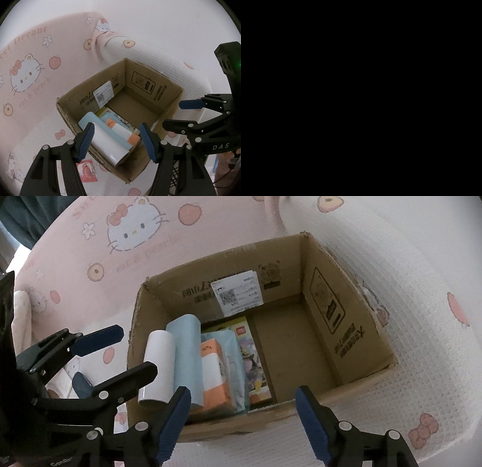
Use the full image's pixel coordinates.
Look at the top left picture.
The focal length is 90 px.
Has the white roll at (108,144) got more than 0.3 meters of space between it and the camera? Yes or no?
No.

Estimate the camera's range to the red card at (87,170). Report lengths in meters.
0.25 meters.

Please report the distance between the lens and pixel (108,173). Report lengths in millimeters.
253 millimeters.

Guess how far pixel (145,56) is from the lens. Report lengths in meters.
0.31 meters.

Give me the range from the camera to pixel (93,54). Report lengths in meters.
0.45 meters.

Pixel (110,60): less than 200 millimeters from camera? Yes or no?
No.

